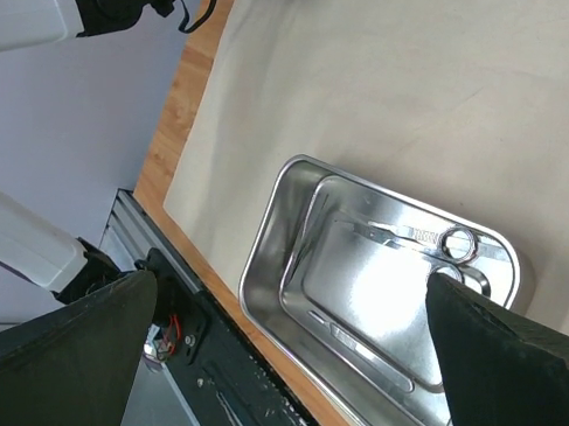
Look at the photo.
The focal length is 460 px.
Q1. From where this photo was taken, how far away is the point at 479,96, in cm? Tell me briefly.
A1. The distance from the camera to the point at 479,96 is 33.0 centimetres.

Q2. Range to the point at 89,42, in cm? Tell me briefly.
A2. Seen from the camera, the point at 89,42 lies at a depth of 72.6 centimetres.

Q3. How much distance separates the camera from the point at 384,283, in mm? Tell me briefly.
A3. The point at 384,283 is at a depth of 364 millimetres.

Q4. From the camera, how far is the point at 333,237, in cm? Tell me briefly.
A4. Along the camera's viewing axis, the point at 333,237 is 41.7 centimetres out.

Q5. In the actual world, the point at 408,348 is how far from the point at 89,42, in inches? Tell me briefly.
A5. The point at 89,42 lies at a distance from the point at 408,348 of about 26.2 inches.

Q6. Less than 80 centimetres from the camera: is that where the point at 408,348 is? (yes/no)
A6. Yes

